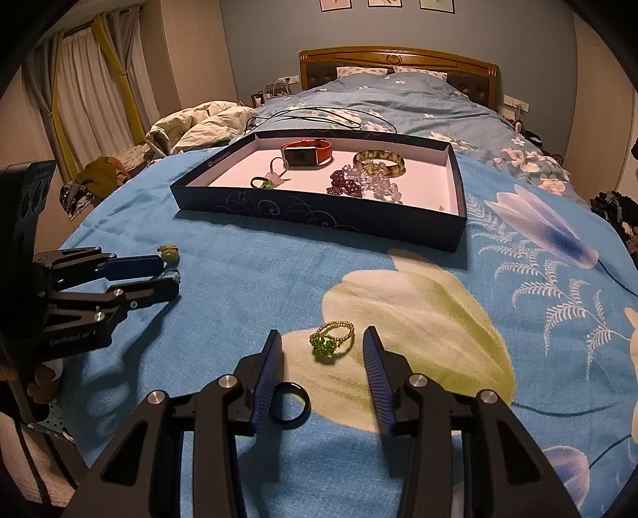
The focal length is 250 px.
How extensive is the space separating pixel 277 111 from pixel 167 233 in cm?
111.8

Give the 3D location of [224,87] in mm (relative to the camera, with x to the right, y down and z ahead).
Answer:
(-1101, -2170, 2027)

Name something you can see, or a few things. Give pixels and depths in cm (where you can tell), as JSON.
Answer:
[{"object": "black ring", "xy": [290, 407]}, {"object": "dark blue tray", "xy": [319, 217], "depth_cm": 18.9}]

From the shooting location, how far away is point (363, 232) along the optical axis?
0.606 feet

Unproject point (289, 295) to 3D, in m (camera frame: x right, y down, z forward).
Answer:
(-0.019, 0.012, 0.153)

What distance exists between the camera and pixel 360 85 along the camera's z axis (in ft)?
4.489

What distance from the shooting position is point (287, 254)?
0.587 ft

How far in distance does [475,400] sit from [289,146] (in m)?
0.335

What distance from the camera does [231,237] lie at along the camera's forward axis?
0.659 feet

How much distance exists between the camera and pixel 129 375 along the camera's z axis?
11.8cm

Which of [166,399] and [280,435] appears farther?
[280,435]

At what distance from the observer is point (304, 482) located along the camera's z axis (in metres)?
0.080

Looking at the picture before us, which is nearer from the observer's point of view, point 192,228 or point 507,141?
point 192,228

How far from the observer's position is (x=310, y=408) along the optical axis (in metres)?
0.105

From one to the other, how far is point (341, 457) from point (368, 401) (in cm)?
3.0

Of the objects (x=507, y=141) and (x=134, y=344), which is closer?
(x=134, y=344)

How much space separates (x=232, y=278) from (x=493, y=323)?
17.7 centimetres

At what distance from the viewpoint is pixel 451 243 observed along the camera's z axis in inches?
6.25
